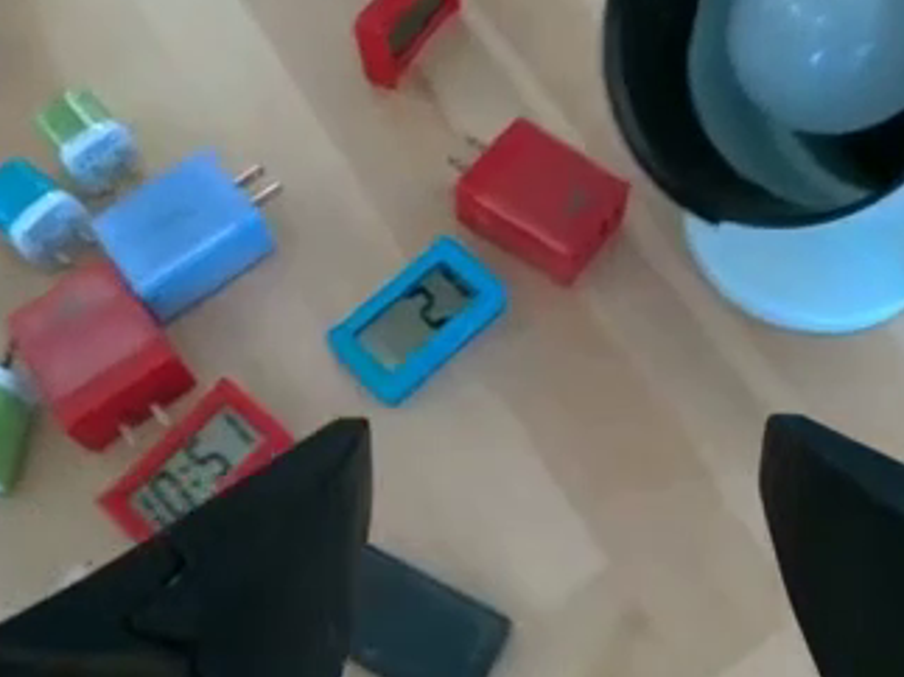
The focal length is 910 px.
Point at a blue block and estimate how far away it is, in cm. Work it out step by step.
Pixel: (188, 236)
Opposite edges: (124, 273), (246, 193)
Size in pixels = sqrt((246 - 124)**2 + (273 - 193)**2) = 146 px
Physical size ~ 5.6 cm
Distance from the camera = focal length * physical size / size in pixels = 910 * 5.6 / 146 = 34.9 cm
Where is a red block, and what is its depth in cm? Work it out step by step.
Pixel: (99, 359)
Opposite edges: (50, 289), (140, 421)
Size in pixels = sqrt((140 - 50)**2 + (421 - 289)**2) = 160 px
Physical size ~ 6.2 cm
Distance from the camera = focal length * physical size / size in pixels = 910 * 6.2 / 160 = 35.3 cm
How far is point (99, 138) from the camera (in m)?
0.375
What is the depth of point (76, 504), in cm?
33.2
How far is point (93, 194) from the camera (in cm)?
39.1
